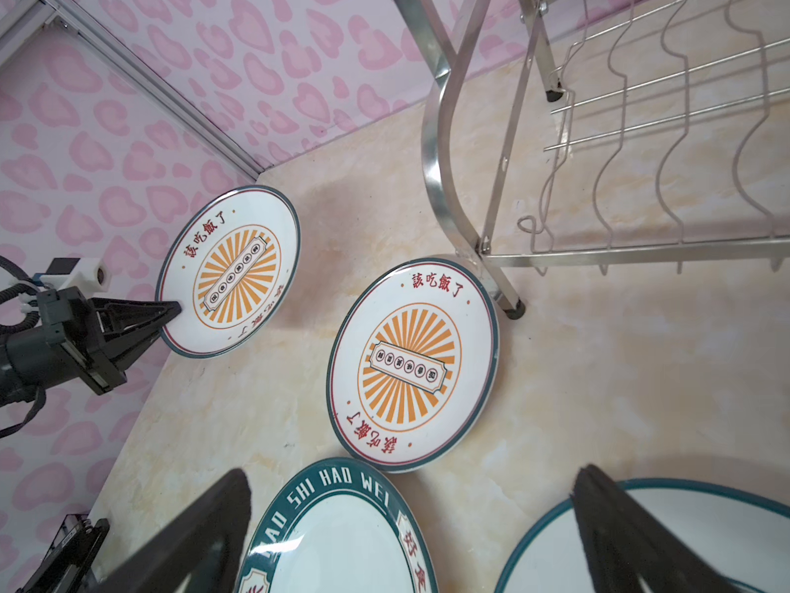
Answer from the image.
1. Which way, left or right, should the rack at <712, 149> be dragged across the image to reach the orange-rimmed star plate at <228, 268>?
left
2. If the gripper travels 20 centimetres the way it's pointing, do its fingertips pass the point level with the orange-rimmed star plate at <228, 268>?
No.
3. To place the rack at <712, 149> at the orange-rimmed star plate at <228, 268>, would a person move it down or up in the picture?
down
